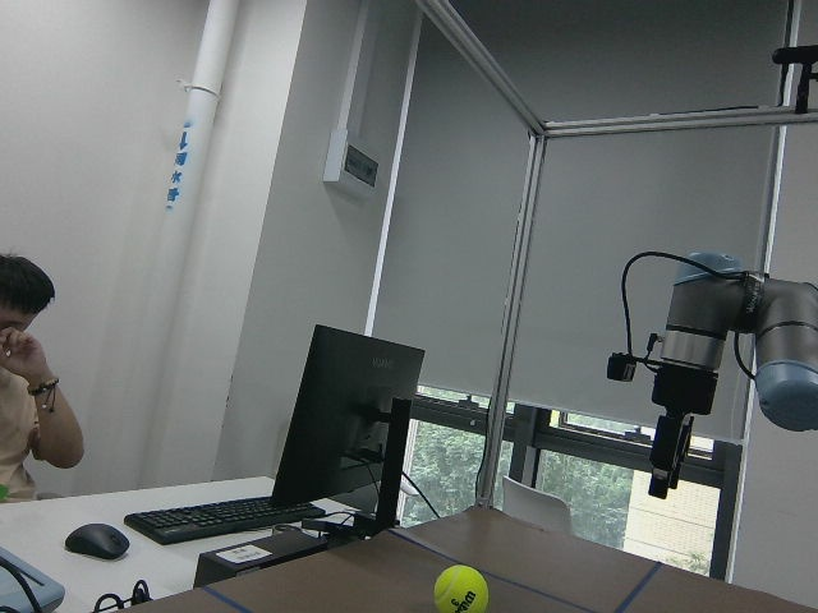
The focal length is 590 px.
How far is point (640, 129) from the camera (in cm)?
132.6
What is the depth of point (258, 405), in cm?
238.8
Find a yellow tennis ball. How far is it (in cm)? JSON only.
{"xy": [462, 590], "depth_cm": 72.6}
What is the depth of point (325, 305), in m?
2.695
